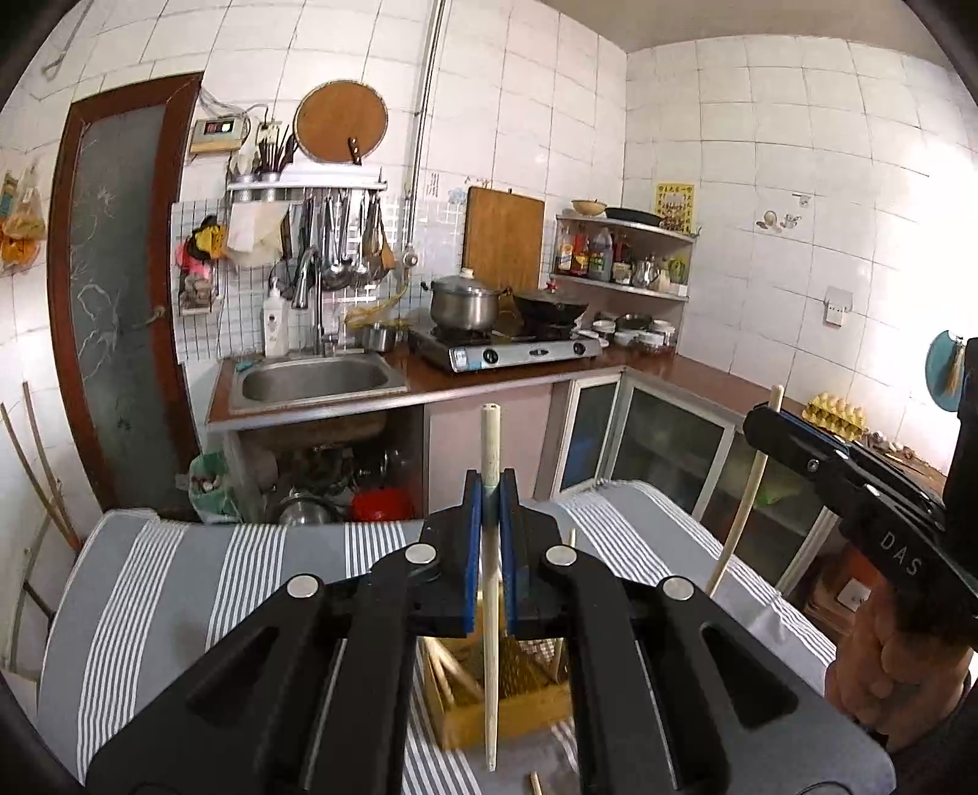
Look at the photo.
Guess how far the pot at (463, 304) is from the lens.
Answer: 124.9 cm.
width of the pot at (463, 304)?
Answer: 22.9 cm.
